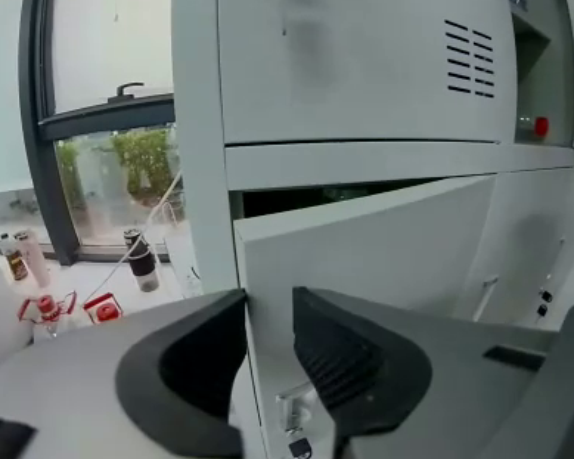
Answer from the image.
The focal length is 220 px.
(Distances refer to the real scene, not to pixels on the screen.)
The estimated distance from pixel <357, 155> to pixel <70, 290> is 1.159 meters.
As for pixel <270, 130> and pixel <61, 158>, the farther away is pixel <61, 158>.
In this image, pixel <70, 290> is behind pixel <247, 191> by roughly 0.564 meters.
As far as I can tell, pixel <357, 155> is 0.146 meters from the camera.
Looking through the camera, pixel <196, 244> is about 0.156 meters away.
From the viewpoint of this photo, pixel <452, 62> is 0.125 meters away.
